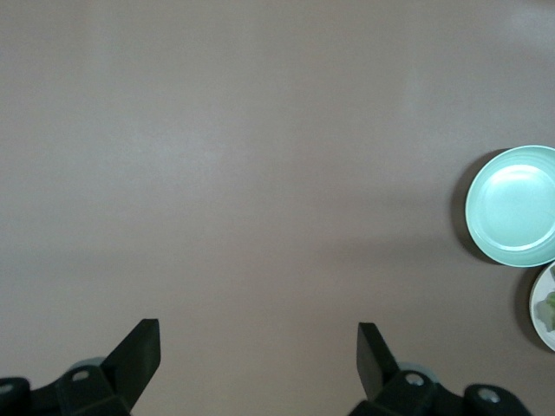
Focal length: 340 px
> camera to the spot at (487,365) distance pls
0.595 m
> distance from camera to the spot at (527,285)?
0.579 m
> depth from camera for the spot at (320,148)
0.560 m
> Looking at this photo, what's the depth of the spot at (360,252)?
0.578 m
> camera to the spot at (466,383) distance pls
0.599 m
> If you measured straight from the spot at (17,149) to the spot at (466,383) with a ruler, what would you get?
0.890 m
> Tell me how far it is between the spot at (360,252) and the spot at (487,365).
0.310 m
